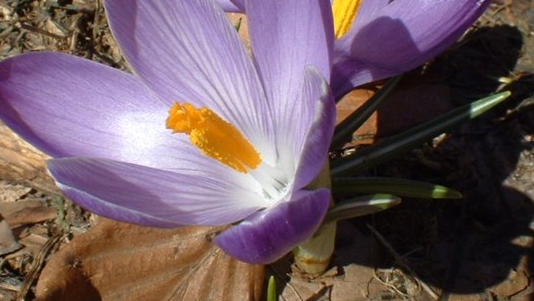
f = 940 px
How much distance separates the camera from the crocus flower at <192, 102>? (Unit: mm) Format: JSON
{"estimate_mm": 186}

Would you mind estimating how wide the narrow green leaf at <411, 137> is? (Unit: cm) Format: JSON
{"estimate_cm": 0.4}

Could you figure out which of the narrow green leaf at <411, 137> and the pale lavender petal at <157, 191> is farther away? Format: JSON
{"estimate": "narrow green leaf"}

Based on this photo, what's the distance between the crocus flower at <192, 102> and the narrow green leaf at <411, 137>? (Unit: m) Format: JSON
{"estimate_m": 0.050}

